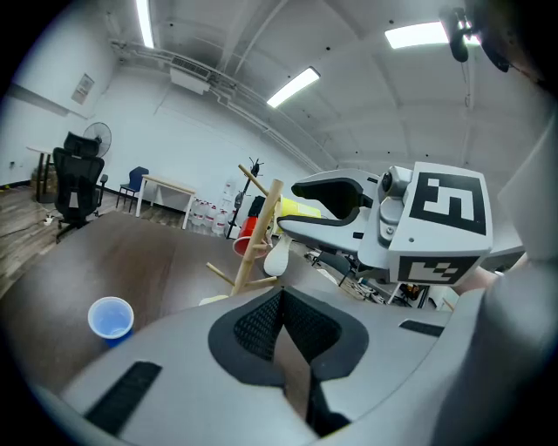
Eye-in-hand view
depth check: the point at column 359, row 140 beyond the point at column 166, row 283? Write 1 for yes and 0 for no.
1
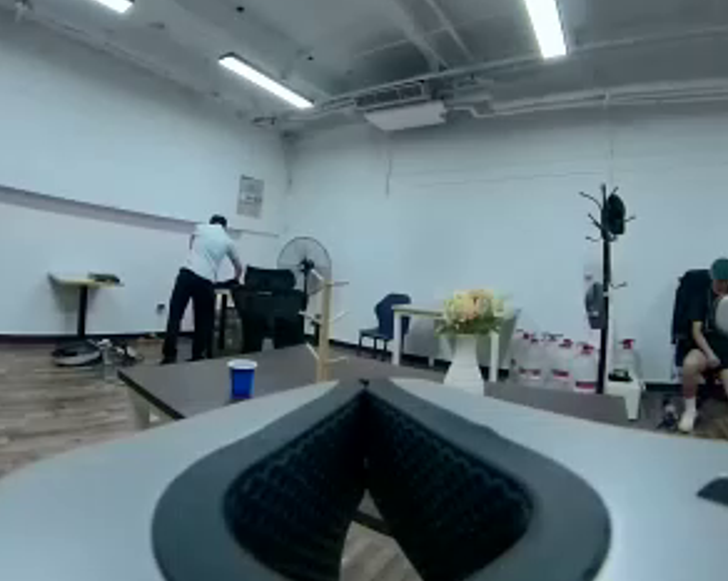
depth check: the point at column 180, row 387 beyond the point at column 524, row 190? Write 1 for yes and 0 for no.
0
